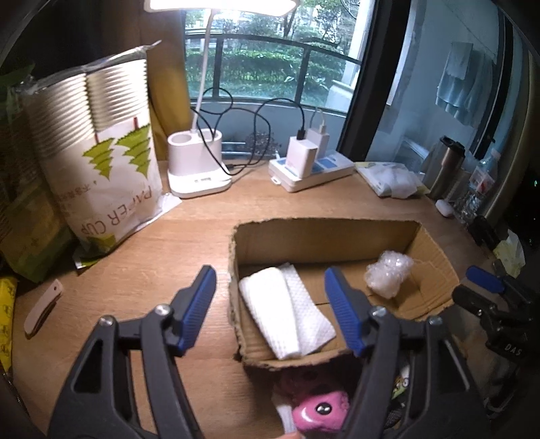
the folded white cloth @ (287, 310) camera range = 15.0 centimeters
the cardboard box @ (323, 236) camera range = 22.4 centimeters
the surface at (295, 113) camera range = 171.0 centimeters
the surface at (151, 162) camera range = 21.8 centimeters
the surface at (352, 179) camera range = 42.2 centimeters
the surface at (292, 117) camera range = 171.8 centimeters
